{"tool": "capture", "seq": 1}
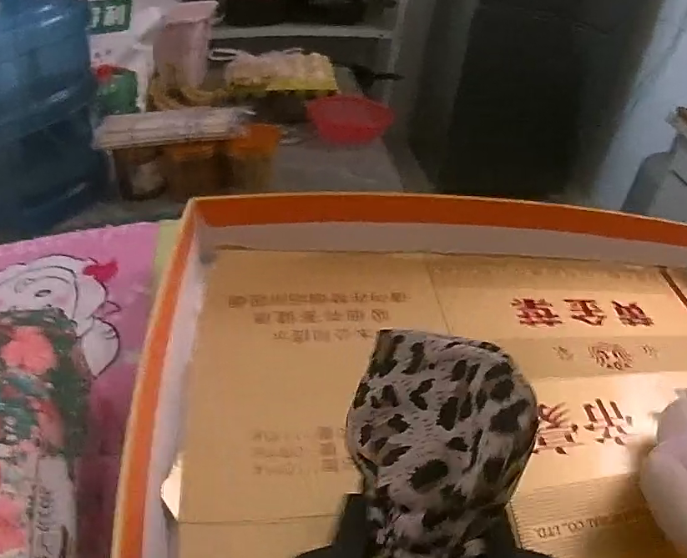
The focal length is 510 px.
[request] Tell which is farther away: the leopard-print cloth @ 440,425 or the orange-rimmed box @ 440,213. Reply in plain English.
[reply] The farther one is the orange-rimmed box.
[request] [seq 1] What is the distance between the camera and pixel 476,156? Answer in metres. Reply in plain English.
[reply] Estimated at 1.844 m.
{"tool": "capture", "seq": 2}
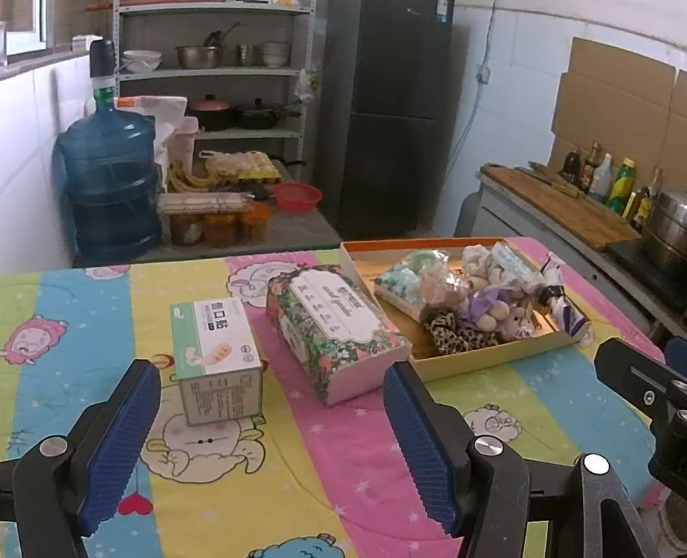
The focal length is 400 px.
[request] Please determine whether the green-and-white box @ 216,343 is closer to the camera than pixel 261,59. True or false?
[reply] True.
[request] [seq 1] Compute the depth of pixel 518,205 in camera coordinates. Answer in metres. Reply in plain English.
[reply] That's 0.241 m.
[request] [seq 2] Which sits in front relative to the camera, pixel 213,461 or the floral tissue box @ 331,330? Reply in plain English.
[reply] Pixel 213,461, by the look of it.
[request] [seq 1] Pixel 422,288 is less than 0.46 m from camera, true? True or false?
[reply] True.
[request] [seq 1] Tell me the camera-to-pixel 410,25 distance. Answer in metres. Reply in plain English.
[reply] About 1.899 m from the camera.
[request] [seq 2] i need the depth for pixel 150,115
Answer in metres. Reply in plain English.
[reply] The camera is 1.163 m from pixel 150,115.
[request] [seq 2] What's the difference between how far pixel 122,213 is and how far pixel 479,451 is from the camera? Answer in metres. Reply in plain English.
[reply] 0.847 m behind.
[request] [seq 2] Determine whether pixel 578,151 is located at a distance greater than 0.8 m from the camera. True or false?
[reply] True.
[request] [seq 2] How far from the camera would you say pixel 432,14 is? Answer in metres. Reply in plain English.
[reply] Estimated at 1.693 m.
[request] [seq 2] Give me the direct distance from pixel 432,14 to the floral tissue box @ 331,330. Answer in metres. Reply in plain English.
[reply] It comes to 2.008 m.
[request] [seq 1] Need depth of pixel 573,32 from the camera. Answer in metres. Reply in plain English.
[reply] 1.555 m from the camera.
